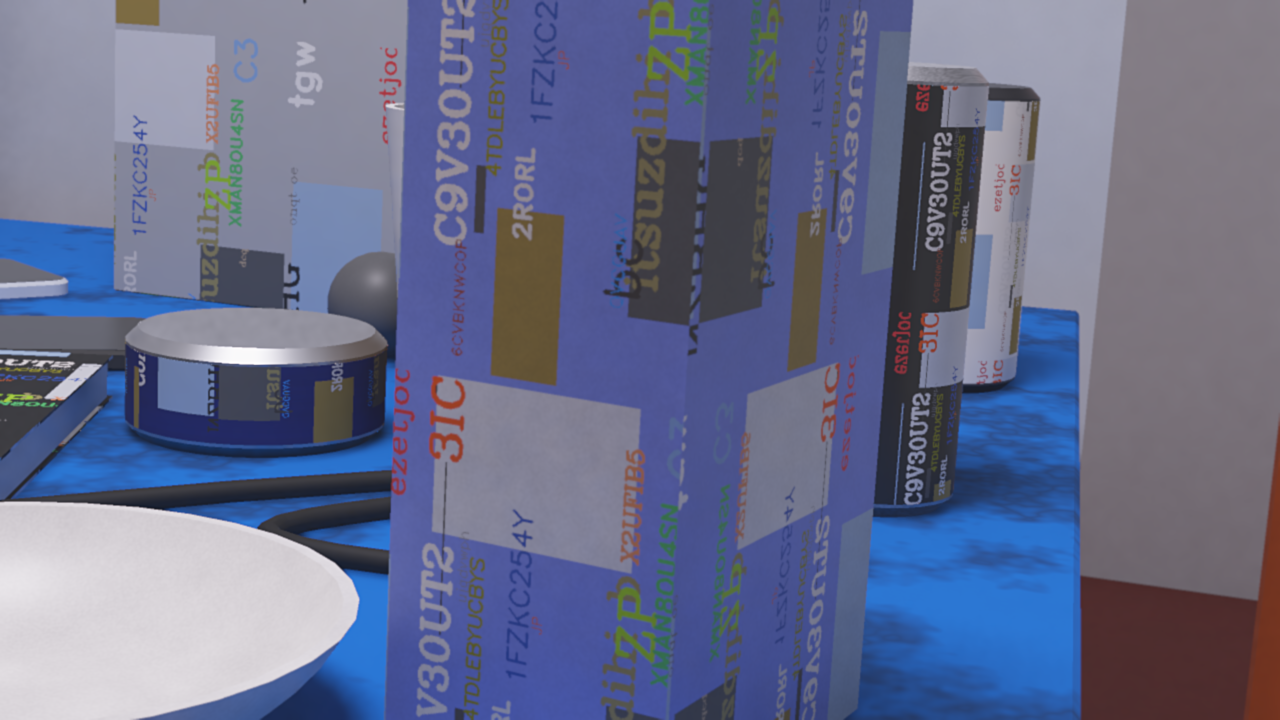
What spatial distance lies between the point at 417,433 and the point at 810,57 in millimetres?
99

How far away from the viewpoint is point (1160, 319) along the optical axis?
2973 millimetres

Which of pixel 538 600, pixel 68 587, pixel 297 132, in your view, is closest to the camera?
pixel 538 600

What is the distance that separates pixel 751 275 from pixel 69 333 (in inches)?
18.97

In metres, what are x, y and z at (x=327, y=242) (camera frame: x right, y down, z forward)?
(-0.139, -0.052, 0.872)

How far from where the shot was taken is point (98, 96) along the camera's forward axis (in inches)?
47.46

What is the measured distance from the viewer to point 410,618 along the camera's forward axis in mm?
361

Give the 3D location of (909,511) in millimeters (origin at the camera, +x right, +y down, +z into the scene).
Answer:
(81, 45, 585)

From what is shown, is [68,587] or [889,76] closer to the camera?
[889,76]

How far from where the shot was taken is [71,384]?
2.079 feet

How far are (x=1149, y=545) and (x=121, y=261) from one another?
2382 millimetres

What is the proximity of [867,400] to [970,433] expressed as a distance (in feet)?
1.039

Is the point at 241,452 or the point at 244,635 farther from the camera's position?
the point at 241,452

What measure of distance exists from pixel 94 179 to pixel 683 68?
3.161ft

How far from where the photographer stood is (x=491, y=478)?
34.8 cm

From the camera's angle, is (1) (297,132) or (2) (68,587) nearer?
(2) (68,587)

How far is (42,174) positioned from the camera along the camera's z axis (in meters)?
1.223

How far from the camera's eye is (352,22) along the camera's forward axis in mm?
851

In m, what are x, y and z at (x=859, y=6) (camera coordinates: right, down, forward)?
(0.042, -0.067, 0.370)

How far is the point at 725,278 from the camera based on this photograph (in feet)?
1.097

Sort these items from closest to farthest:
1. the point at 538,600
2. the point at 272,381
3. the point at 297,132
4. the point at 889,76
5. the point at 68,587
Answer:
1. the point at 538,600
2. the point at 889,76
3. the point at 68,587
4. the point at 272,381
5. the point at 297,132

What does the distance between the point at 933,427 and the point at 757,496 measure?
0.232m

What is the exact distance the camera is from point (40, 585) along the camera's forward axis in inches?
17.11
